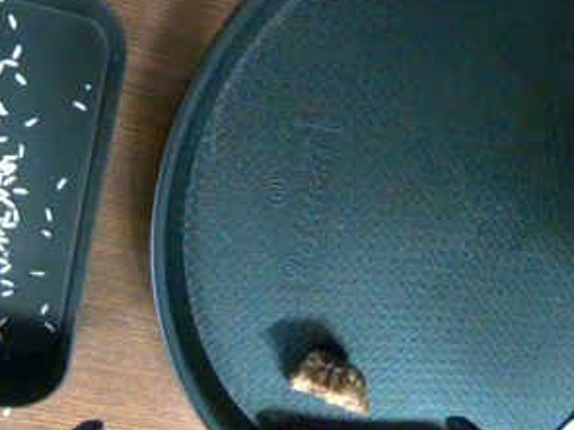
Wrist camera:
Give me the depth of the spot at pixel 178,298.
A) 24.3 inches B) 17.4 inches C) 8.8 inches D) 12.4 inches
D)
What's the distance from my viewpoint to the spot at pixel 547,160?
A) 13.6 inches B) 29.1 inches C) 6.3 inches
A)
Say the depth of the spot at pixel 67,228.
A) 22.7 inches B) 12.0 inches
B)
